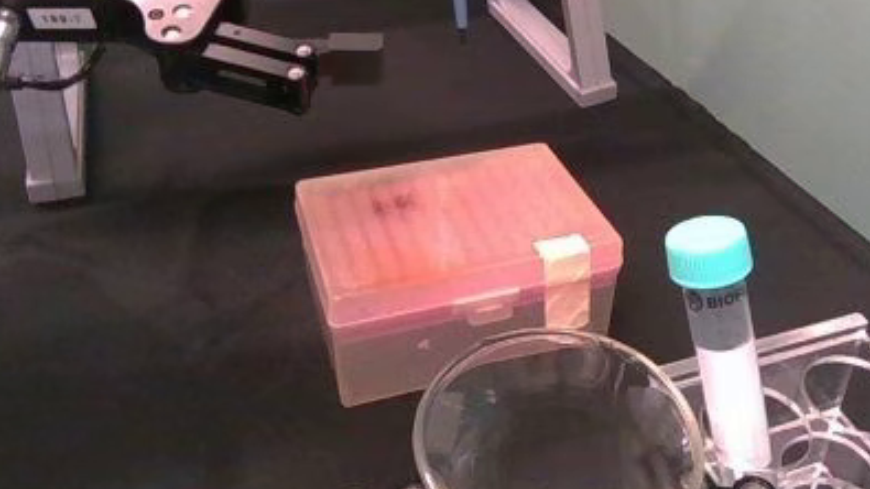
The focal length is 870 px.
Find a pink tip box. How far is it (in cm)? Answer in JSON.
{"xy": [437, 256], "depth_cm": 33.2}
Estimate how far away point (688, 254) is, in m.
0.22
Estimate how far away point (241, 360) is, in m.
0.35
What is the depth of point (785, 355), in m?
0.27
